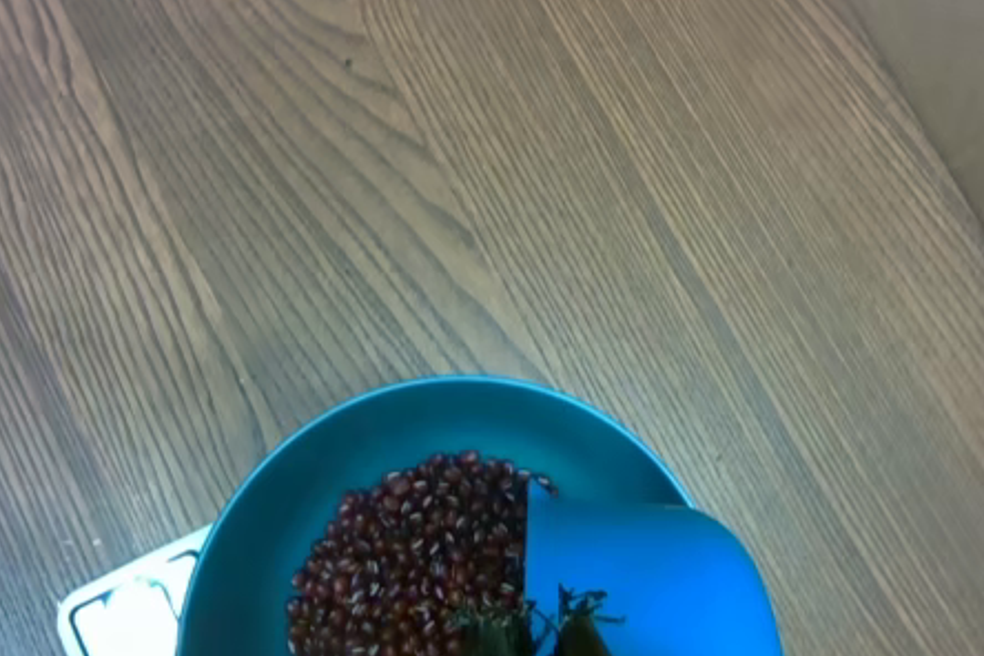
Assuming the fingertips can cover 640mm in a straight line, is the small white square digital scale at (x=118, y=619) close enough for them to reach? Yes
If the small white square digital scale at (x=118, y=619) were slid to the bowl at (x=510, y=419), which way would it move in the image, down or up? up
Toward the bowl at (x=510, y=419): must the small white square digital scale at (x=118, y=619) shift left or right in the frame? right
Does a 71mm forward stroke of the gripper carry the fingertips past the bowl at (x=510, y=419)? No
